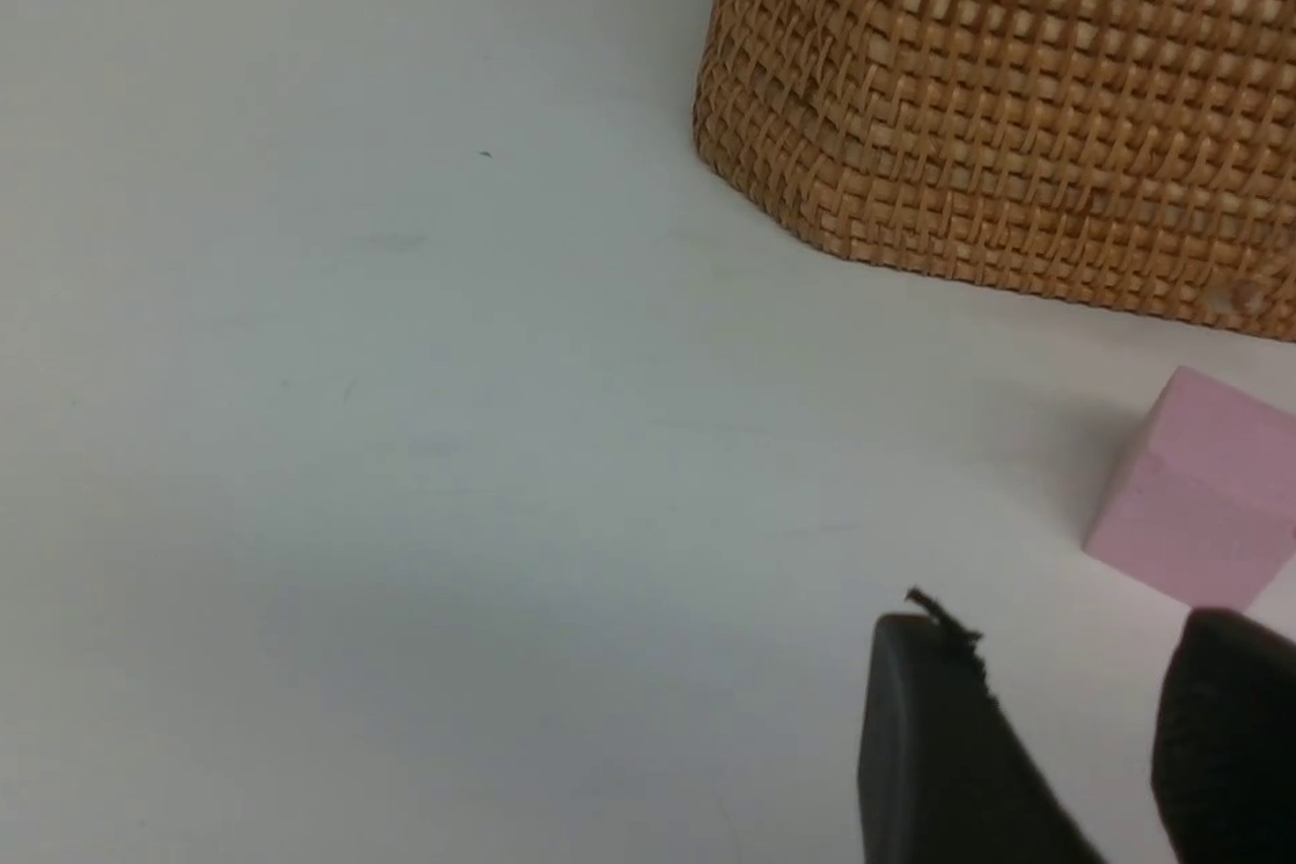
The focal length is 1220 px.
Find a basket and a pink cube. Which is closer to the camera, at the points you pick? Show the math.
Basket: at (1065, 94), depth ≈ 30.0 cm
Pink cube: at (1215, 486), depth ≈ 25.3 cm
Comparison: 25.3 < 30.0
Closer: pink cube
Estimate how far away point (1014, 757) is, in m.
0.089
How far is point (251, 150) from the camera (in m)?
0.338
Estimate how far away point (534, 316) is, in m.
0.307
